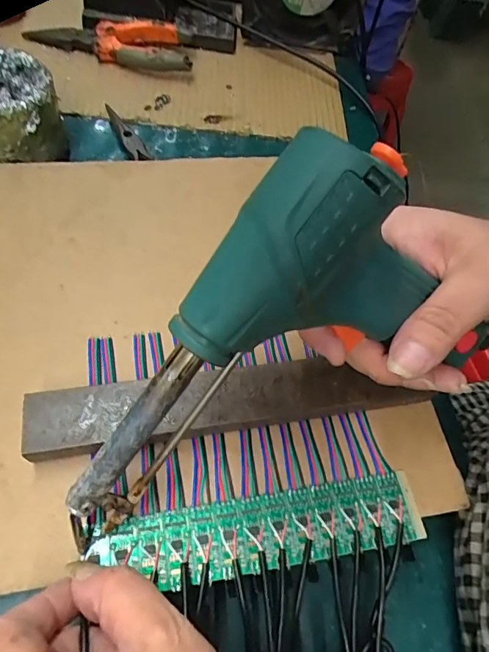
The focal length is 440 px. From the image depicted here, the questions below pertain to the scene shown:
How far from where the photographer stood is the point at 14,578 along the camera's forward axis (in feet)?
0.622

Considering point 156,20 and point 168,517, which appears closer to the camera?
point 168,517

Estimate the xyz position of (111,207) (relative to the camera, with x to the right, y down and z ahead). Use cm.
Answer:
(-9.1, -8.1, 30.1)

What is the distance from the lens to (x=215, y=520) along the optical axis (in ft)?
0.686

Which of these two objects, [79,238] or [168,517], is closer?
[168,517]

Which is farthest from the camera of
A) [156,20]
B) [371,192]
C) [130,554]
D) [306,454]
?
[156,20]

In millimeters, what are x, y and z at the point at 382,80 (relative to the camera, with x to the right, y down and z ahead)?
(338, -604, 1083)

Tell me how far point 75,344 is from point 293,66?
15.38 inches

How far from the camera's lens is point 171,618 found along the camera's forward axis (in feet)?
0.507

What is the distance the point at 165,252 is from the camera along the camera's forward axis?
0.948 feet

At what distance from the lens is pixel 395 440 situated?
0.239 metres

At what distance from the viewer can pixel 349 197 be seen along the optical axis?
13.7 centimetres

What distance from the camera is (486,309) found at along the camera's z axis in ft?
0.577

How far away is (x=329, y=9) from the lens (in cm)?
46.1

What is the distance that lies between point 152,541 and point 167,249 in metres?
0.173

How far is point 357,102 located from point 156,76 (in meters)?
0.200

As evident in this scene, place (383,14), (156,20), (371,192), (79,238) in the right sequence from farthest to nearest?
1. (383,14)
2. (156,20)
3. (79,238)
4. (371,192)

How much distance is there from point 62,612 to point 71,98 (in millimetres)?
398

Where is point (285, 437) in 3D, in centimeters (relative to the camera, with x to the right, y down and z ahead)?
(2.2, 5.9, 23.3)

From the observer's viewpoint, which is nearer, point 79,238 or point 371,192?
point 371,192

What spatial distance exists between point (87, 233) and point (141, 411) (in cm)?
16.3

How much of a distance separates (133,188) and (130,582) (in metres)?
0.243

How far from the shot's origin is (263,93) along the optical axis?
43.3 centimetres
